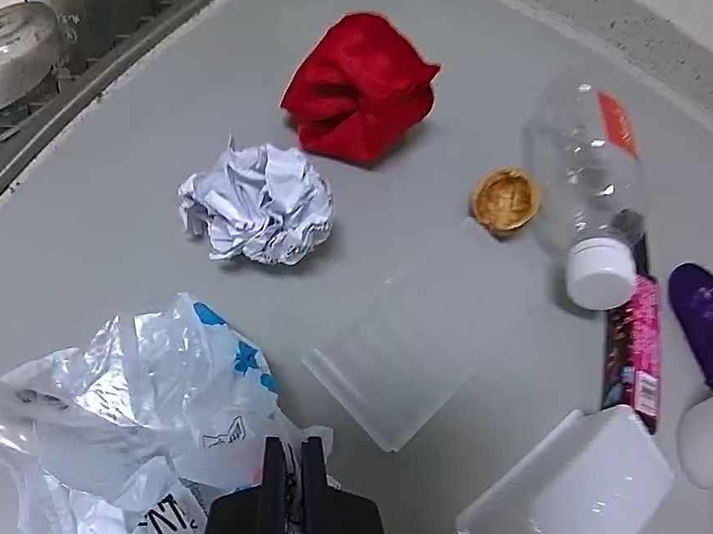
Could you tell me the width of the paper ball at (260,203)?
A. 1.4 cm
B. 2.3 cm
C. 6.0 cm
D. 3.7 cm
C
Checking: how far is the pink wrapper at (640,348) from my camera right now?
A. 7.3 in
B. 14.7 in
A
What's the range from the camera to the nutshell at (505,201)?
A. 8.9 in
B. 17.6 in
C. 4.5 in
A
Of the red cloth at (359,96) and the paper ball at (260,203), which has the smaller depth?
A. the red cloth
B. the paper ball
B
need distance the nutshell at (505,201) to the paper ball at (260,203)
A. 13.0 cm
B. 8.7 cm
A
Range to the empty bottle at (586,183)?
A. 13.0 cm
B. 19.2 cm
B
